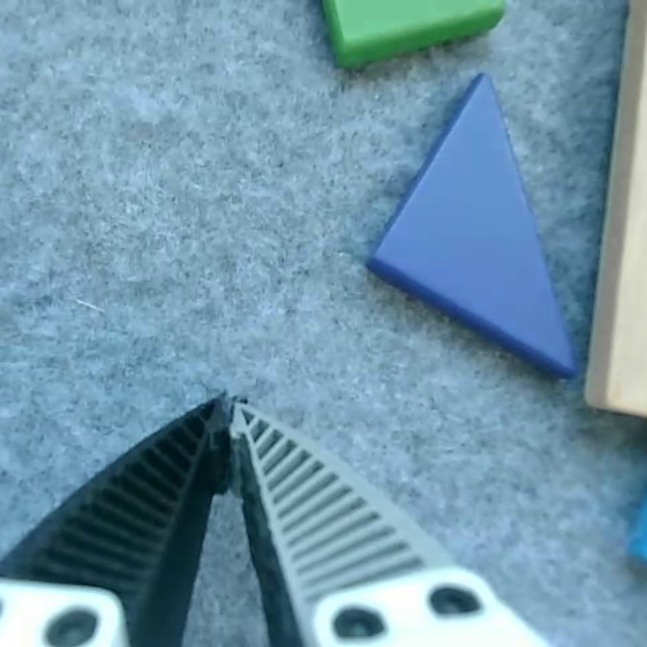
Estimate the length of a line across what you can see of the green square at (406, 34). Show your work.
Actual size ≈ 3.2 cm
Endpoints: (329, 34), (480, 34)
Apparent size = 480 - 329 = 151 px
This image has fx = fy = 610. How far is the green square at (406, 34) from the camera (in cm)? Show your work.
Distance from the camera = focal length × actual size / apparent size = 610 × 3.2 / 151 = 12.9 cm
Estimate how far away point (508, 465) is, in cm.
12.7
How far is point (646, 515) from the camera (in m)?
0.122
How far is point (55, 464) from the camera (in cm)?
13.2
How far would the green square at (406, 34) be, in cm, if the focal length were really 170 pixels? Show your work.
Distance from the camera = focal length × actual size / apparent size = 170 × 3.2 / 151 = 3.6 cm
